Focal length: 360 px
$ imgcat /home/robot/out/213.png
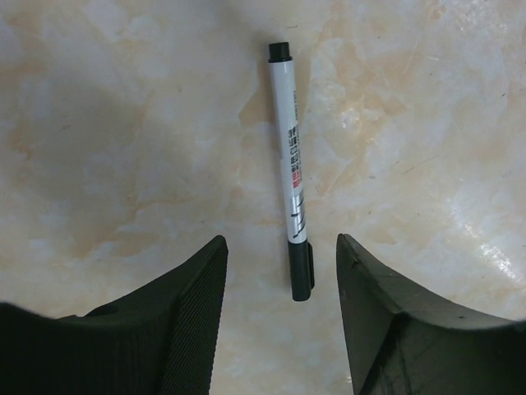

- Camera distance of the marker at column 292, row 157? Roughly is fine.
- 0.17 meters
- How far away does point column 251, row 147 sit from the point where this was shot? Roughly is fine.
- 0.18 meters
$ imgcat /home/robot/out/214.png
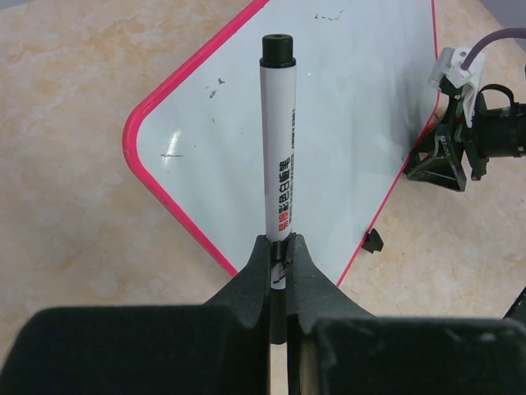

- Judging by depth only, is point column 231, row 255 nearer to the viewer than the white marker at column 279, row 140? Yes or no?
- no
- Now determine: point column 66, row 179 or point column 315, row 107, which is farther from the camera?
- point column 66, row 179
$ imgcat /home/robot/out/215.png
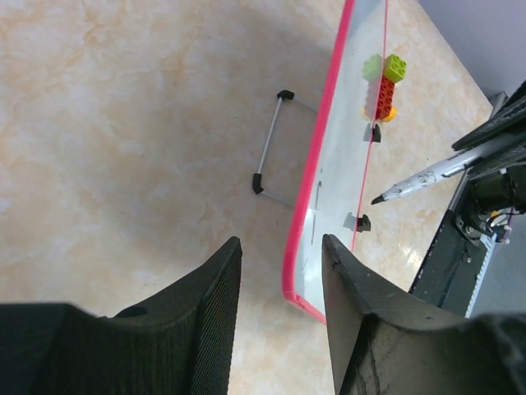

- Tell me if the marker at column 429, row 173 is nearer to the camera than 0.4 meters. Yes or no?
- yes
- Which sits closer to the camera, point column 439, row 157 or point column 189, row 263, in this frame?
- point column 189, row 263
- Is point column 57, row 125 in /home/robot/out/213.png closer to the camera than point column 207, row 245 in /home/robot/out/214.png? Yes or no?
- yes
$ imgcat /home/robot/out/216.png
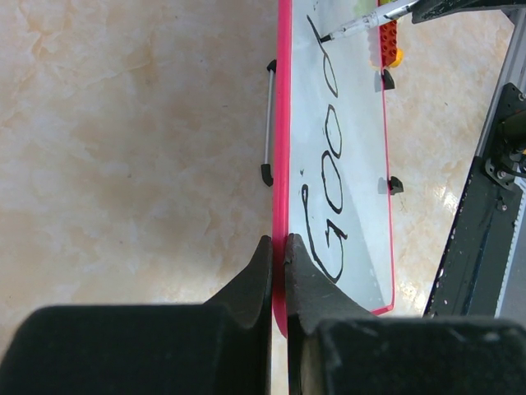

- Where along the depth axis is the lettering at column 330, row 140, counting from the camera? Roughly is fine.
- 0.22 meters
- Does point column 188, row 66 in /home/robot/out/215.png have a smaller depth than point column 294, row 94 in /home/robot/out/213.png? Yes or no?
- no
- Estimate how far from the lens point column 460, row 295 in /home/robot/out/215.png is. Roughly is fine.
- 0.57 meters
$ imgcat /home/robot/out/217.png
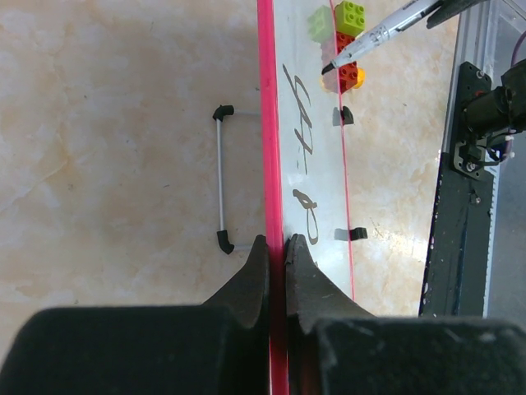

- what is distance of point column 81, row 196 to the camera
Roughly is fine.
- 0.33 meters
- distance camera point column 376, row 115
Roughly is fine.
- 0.49 meters
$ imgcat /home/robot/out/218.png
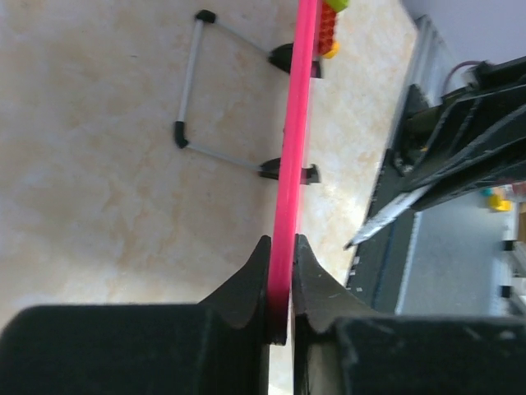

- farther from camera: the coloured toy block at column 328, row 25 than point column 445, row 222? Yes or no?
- no
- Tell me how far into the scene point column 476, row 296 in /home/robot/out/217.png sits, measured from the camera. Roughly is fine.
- 0.50 meters
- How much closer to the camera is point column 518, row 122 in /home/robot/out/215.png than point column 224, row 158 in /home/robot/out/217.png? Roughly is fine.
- 0.22 meters
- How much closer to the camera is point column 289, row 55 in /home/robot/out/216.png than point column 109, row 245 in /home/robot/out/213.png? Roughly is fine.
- 0.04 meters
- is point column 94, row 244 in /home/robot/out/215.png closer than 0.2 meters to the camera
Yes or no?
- no
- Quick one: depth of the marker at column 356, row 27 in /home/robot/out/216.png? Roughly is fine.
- 0.22 meters
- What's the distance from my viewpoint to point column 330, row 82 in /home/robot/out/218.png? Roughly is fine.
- 0.51 meters
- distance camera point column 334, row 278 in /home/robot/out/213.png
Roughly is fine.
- 0.22 meters
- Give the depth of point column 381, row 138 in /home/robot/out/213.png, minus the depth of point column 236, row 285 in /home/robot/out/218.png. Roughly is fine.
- 0.09 meters
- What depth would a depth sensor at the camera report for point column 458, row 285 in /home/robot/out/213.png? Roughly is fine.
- 0.22 meters
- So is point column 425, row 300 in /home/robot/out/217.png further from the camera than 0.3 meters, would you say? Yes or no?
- yes
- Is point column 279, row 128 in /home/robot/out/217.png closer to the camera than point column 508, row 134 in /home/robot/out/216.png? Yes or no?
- yes
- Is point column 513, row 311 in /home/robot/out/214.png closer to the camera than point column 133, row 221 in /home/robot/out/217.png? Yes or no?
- no
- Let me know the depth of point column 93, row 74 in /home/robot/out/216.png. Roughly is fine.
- 0.36 meters
